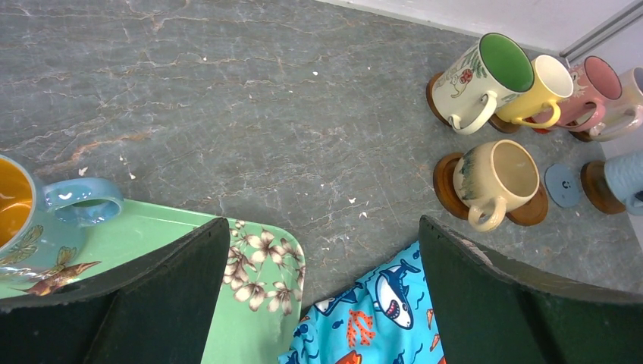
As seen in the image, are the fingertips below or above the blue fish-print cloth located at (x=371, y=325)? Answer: above
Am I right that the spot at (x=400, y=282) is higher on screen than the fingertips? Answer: no
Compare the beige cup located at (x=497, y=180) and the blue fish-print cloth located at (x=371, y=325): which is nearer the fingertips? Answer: blue fish-print cloth
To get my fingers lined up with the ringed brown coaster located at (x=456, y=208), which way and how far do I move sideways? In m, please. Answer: 0.197 to the right
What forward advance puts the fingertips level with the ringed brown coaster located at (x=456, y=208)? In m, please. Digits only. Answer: 0.199
